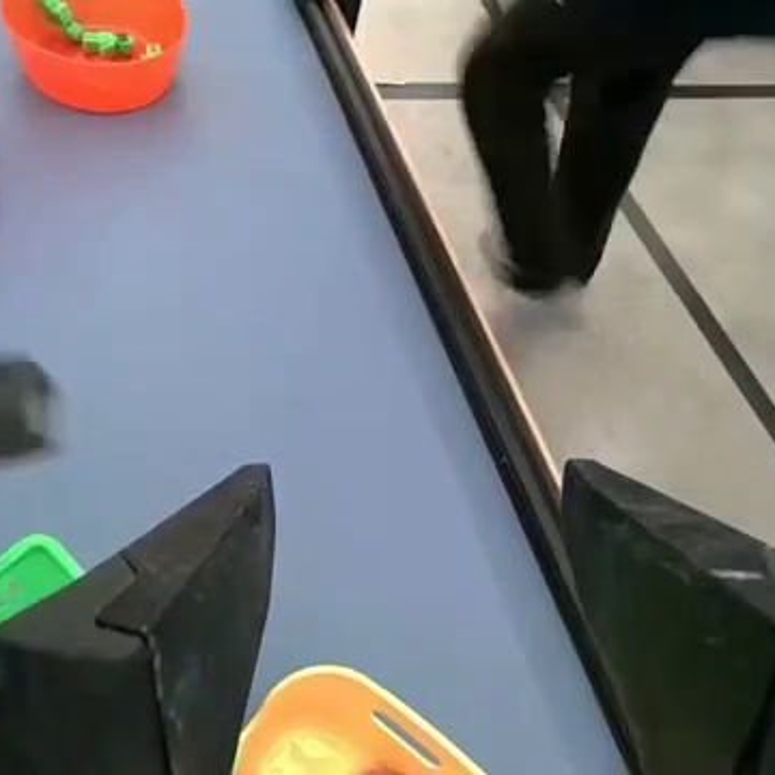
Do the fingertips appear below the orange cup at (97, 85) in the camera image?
Yes.
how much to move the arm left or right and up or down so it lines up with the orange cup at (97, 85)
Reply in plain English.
6.7 in left and 3.0 in up should do it.
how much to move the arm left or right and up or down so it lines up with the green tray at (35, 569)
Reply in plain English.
5.1 in left and 4.1 in down should do it.
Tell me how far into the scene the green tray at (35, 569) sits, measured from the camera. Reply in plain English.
The depth is 10.5 in.
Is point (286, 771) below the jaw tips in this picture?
Yes.
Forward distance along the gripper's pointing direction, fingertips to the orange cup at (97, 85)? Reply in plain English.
Roughly 15.2 in.
